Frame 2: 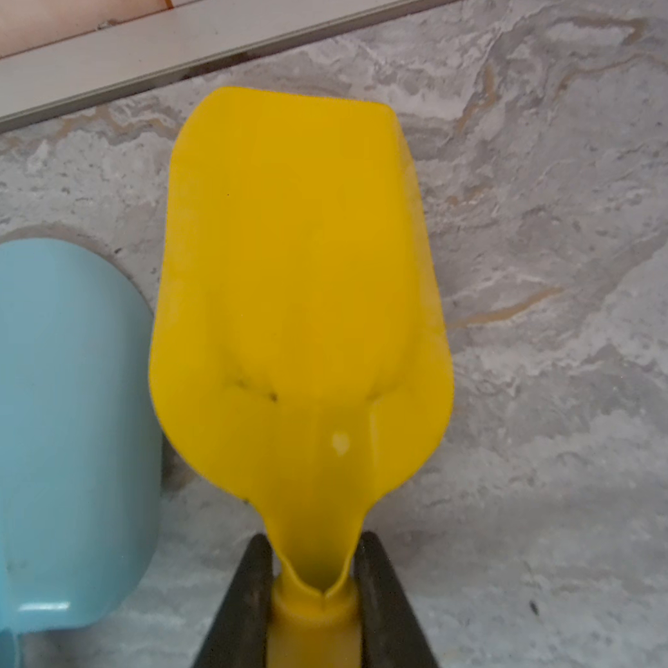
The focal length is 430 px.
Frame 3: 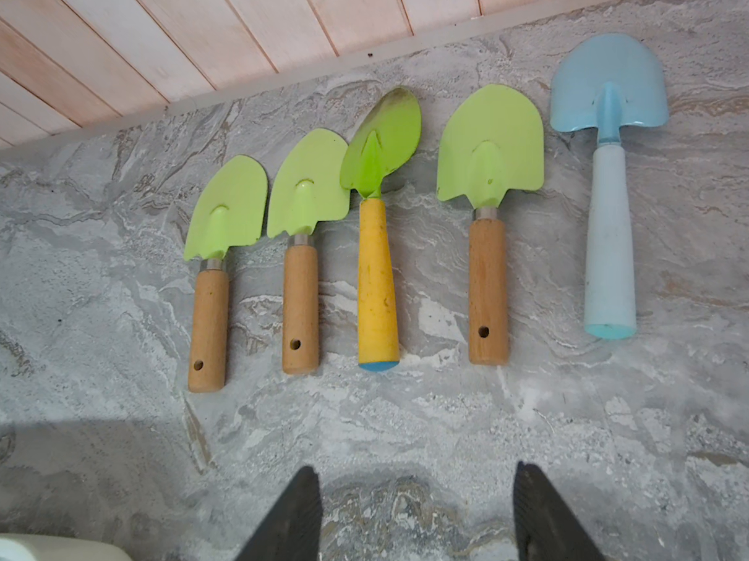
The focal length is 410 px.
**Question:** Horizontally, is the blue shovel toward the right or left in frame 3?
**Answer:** Right

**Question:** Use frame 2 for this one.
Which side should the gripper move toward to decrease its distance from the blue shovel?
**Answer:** Left

